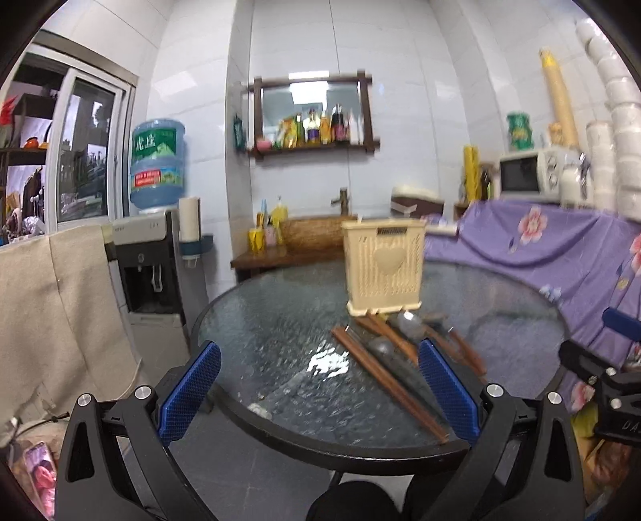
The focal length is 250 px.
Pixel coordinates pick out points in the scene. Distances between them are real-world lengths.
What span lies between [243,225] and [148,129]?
2.309ft

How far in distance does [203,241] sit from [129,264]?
353 mm

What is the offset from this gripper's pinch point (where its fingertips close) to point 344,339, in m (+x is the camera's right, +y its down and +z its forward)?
(0.035, 0.064, 0.207)

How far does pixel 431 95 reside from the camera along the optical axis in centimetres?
123.6

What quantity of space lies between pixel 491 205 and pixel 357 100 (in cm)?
101.7

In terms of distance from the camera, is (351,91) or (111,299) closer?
(111,299)

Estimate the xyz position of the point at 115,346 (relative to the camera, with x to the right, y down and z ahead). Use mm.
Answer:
(-870, 330, 738)

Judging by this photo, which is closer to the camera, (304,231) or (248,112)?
(304,231)

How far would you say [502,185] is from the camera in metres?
0.995

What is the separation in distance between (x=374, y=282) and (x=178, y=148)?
3.237 ft

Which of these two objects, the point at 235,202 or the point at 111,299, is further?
the point at 235,202

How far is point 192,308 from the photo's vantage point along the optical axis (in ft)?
3.147

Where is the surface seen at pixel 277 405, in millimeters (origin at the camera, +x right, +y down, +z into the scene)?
(-44, 140, 223)

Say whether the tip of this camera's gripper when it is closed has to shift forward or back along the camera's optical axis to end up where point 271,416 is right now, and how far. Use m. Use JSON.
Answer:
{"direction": "forward", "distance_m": 0.077}

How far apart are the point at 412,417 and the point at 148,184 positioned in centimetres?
107.2

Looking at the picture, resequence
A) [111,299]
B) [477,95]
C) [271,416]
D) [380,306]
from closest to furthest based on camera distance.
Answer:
[271,416] < [380,306] < [111,299] < [477,95]

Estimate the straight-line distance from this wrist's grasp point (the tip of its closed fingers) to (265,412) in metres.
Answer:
0.146

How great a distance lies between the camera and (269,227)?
1307mm

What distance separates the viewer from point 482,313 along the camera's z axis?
0.372 meters

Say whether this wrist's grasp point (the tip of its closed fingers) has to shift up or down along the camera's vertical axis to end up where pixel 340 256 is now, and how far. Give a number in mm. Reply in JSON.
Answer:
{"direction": "up", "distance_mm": 89}

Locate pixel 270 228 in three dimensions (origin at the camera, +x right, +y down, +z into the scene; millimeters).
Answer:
(-270, -223, 1303)

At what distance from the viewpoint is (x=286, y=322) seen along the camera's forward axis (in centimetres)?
41.6

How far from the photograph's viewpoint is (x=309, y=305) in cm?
48.5

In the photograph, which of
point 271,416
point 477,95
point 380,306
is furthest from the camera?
point 477,95

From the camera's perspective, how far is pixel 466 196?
4.230ft

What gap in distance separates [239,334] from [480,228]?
1.172m

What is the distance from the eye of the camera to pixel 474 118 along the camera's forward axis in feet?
3.866
